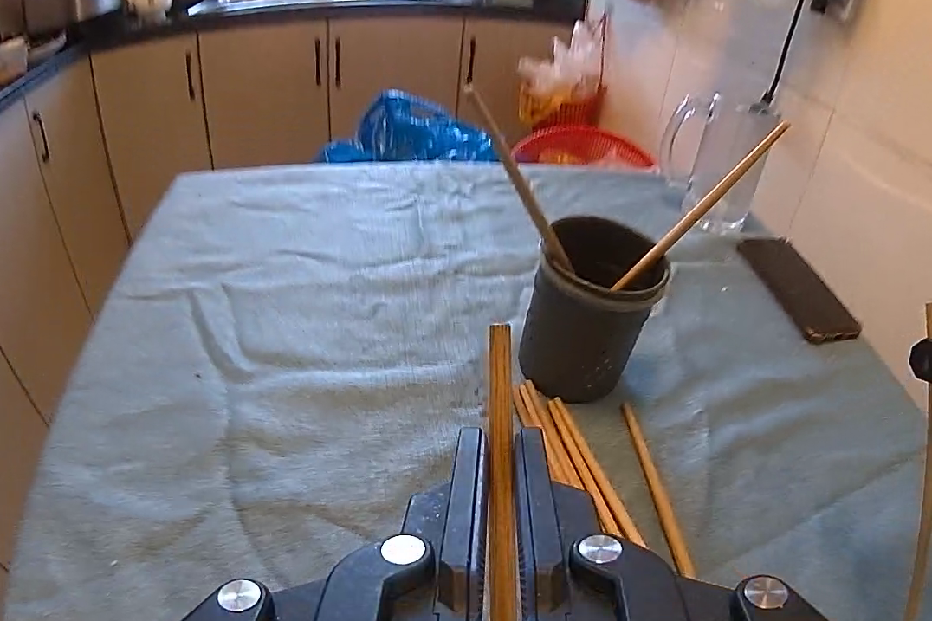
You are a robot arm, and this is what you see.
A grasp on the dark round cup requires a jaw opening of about 7 centimeters.
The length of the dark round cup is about 12 centimeters.
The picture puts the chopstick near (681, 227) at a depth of 32 centimeters.
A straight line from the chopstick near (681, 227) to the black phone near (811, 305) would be 26 centimeters long.
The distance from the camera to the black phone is 47 centimeters.
